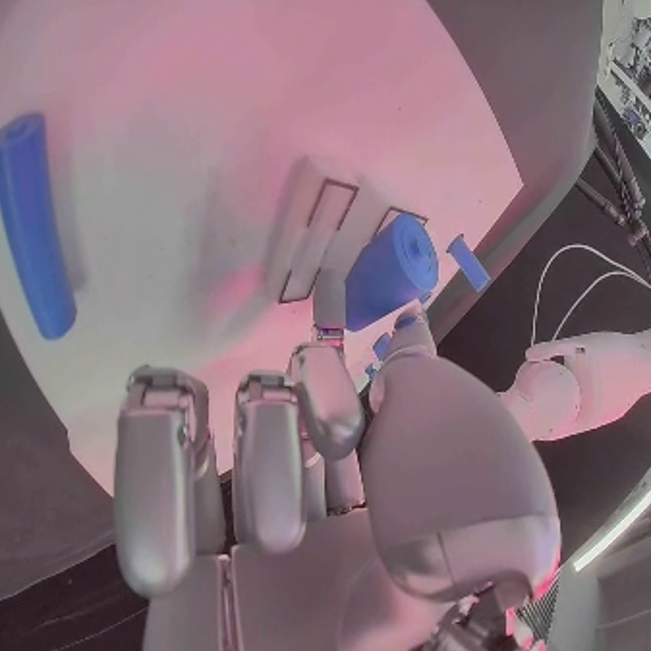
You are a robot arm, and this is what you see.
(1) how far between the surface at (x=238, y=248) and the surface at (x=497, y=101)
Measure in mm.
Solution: Roughly 164 mm.
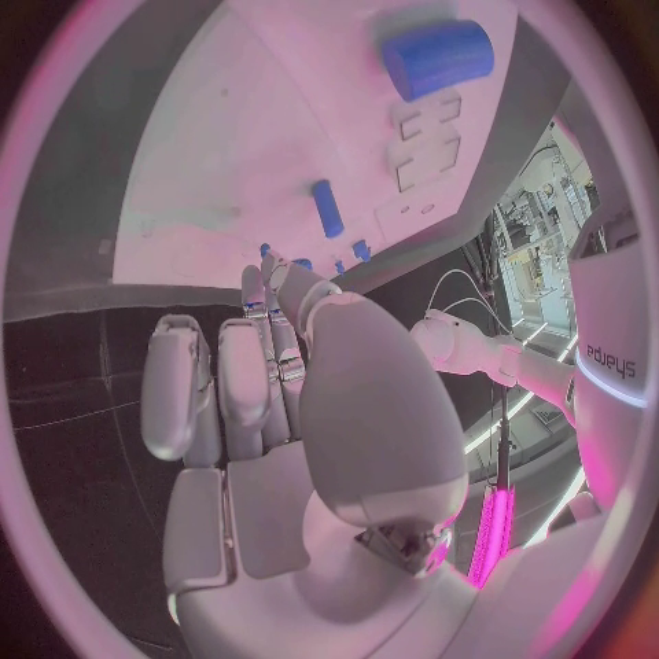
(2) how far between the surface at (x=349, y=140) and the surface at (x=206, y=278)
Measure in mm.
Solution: Roughly 222 mm.
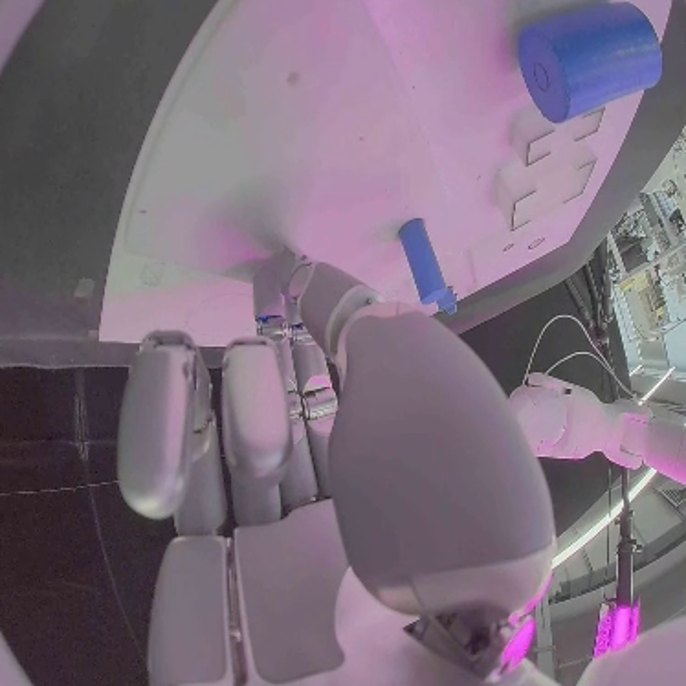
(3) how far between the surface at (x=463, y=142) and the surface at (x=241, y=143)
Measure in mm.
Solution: Roughly 104 mm.
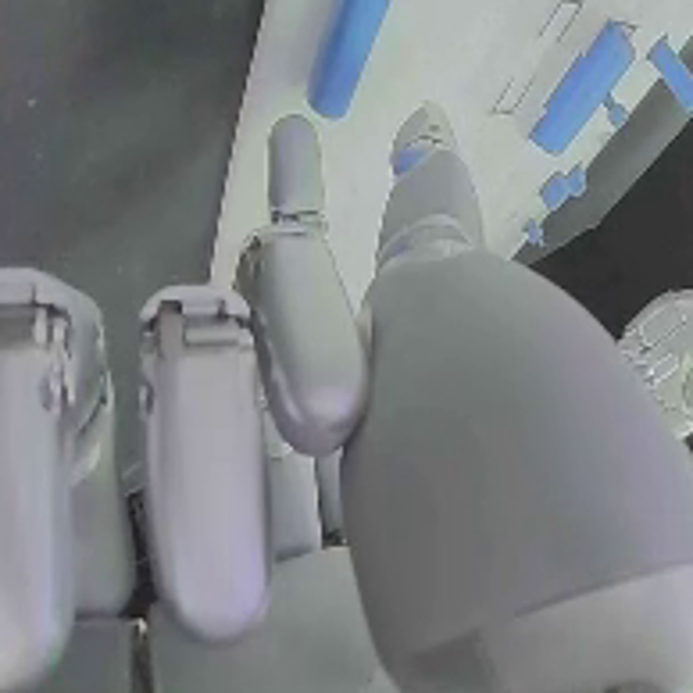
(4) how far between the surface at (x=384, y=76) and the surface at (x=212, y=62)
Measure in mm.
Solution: Roughly 65 mm.
